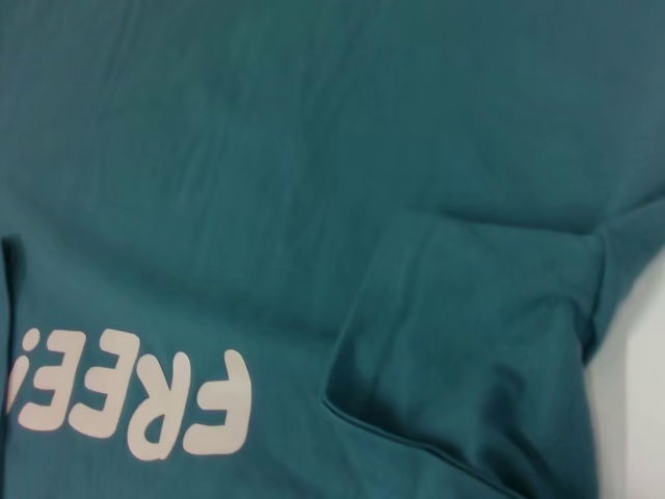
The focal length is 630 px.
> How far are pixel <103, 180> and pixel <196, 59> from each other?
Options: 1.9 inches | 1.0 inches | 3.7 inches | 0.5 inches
3.7 inches
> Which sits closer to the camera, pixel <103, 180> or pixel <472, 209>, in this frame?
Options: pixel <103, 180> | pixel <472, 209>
pixel <472, 209>
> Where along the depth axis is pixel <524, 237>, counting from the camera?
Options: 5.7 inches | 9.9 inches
9.9 inches
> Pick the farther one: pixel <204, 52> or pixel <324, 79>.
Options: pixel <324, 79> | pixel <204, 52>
pixel <204, 52>
